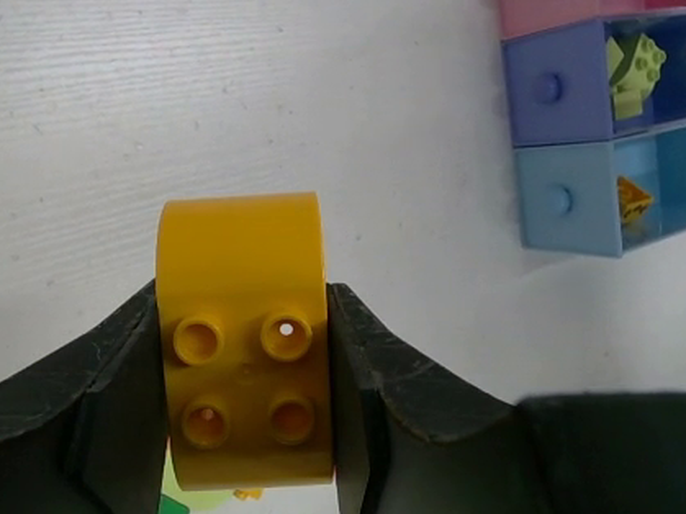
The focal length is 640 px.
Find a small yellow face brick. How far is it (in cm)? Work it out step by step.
Location: (241, 282)
Opposite edges: (235, 199), (252, 487)
Size in the image = sqrt((252 - 235)^2 + (487 - 199)^2) = 289 px
True size ≈ 5.6 cm
Depth = focal length * true size / size in the image = 640 * 5.6 / 289 = 12.4 cm
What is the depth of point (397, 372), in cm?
8.9
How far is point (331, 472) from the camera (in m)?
0.123
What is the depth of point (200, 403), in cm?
11.9
